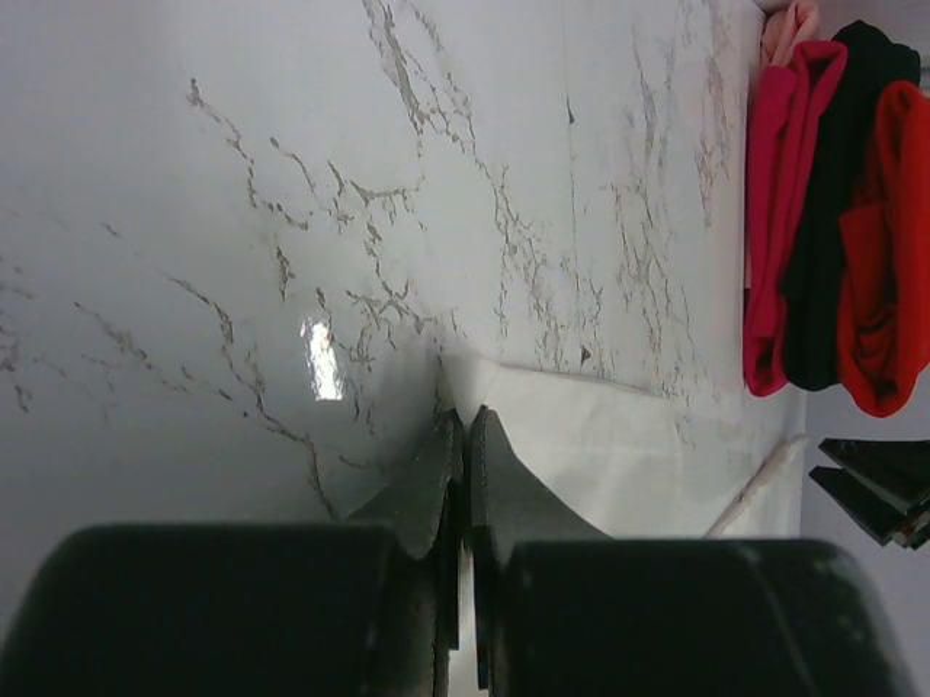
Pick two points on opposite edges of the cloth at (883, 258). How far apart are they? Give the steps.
True size: about 19.0 cm
Edge pixels: (883, 92), (883, 416)
Apparent size = 416 - 92 = 324 px
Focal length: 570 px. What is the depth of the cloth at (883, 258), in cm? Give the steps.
Depth = focal length * true size / apparent size = 570 * 19.0 / 324 = 33.4 cm
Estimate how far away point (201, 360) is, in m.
0.10
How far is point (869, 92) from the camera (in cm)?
34.0
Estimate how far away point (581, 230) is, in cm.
20.2
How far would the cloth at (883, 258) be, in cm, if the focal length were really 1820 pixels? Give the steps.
Depth = focal length * true size / apparent size = 1820 * 19.0 / 324 = 106.7 cm
